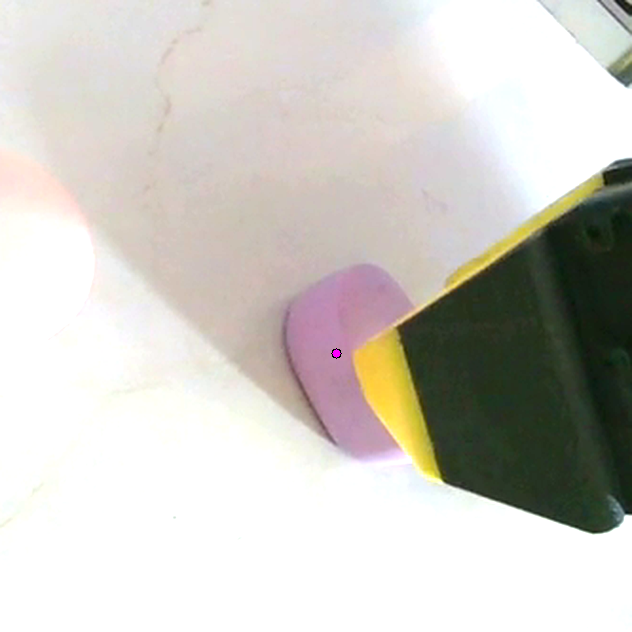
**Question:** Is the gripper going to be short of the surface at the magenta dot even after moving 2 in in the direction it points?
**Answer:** yes

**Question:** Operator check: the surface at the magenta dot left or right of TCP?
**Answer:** right

